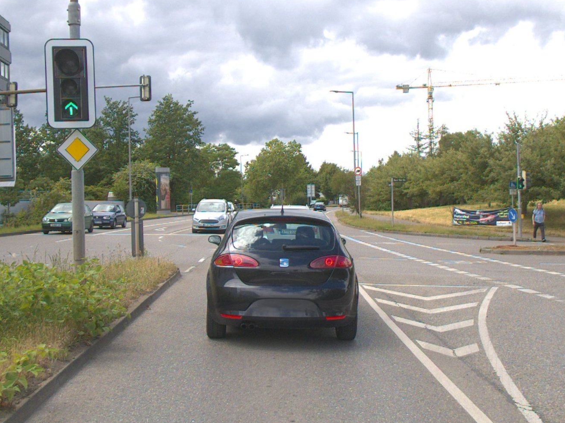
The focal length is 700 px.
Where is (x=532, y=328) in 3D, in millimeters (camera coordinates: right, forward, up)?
(3200, 8996, -1423)

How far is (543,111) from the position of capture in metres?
47.8

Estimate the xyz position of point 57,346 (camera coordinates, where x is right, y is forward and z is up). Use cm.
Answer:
(-201, 616, -115)

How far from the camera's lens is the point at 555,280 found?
14364 millimetres

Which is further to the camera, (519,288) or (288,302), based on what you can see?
(519,288)

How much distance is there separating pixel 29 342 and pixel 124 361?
95 centimetres

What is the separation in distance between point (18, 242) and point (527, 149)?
2680cm

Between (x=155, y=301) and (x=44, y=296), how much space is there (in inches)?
161

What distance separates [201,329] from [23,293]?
2418 mm

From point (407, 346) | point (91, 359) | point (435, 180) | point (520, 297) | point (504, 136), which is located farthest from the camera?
point (435, 180)

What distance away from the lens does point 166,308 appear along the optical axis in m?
10.1

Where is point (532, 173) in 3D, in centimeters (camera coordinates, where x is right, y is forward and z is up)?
(1328, 3723, 195)

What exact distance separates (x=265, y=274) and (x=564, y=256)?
15.9m

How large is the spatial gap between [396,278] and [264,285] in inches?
320

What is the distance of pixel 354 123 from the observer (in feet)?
190

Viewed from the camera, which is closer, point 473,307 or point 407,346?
point 407,346

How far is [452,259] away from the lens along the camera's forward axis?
19.8m

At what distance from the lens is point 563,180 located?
35674 mm

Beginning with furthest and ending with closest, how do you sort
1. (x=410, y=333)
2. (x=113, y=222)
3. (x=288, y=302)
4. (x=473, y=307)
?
(x=113, y=222)
(x=473, y=307)
(x=410, y=333)
(x=288, y=302)

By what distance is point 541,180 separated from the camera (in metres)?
38.2

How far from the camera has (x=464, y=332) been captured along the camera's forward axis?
859cm

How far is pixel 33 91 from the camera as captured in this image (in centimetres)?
2697

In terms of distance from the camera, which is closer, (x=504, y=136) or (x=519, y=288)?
(x=519, y=288)
